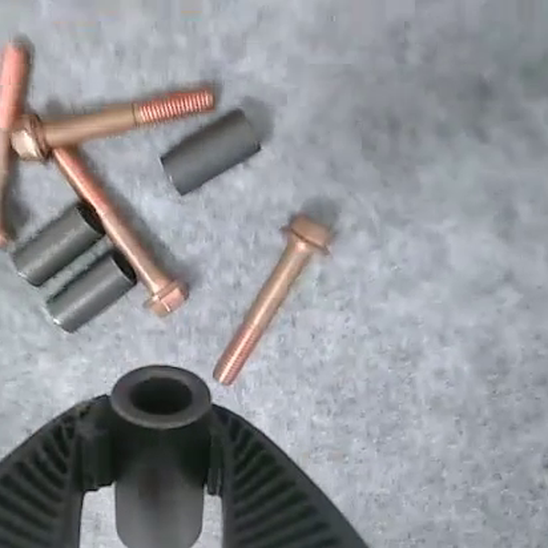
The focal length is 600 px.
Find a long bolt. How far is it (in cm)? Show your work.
Position in the image: (306, 236)
Edge pixels: (248, 359), (314, 221)
Span in pixels = sqrt((314 - 248)^2 + (359 - 221)^2) = 153 px
Actual span: about 6.3 cm
Distance from the camera = focal length * actual span / span in pixels = 600 * 6.3 / 153 = 24.7 cm
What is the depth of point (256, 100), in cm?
22.5
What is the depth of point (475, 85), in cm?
21.8
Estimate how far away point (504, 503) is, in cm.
25.8
